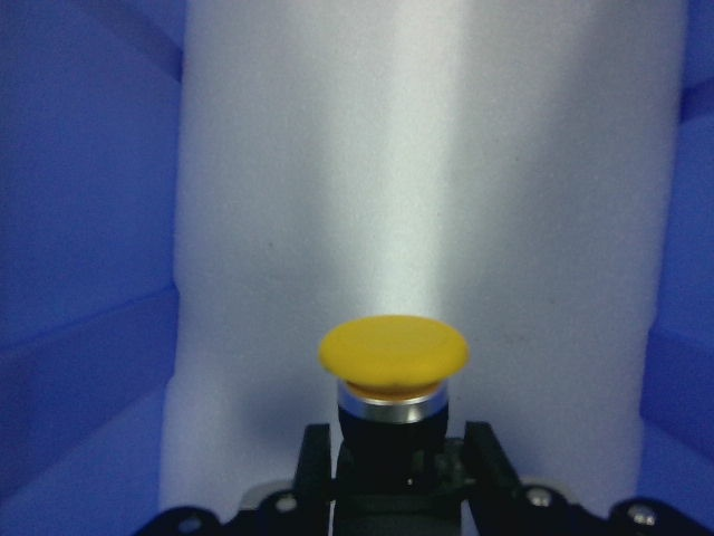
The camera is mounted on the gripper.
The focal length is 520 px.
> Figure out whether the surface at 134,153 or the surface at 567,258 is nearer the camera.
The surface at 134,153.
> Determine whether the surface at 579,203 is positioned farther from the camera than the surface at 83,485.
Yes.
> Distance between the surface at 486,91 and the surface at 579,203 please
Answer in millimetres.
52 mm.
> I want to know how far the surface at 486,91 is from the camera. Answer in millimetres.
182 mm.
